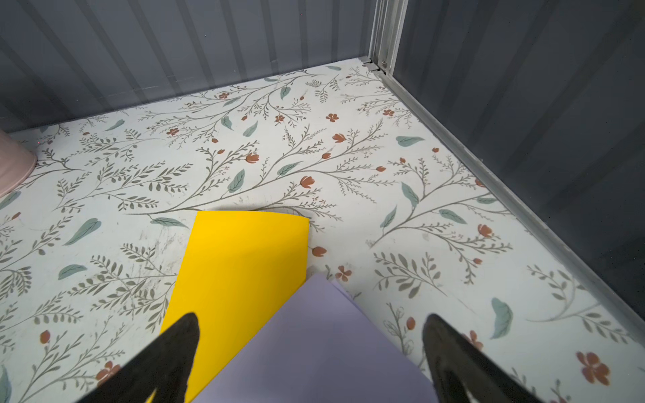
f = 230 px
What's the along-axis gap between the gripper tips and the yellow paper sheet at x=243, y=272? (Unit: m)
Approximately 0.071 m.

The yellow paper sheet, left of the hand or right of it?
Confirmed: left.

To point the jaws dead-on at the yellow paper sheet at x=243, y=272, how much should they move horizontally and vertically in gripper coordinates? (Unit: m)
It's 0.056 m to the left and 0.040 m down in the gripper's frame.

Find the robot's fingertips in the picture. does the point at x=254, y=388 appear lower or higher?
The point at x=254, y=388 is lower in the picture.

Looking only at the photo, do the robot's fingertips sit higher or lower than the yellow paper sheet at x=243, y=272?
In the photo, the robot's fingertips appear lower than the yellow paper sheet at x=243, y=272.

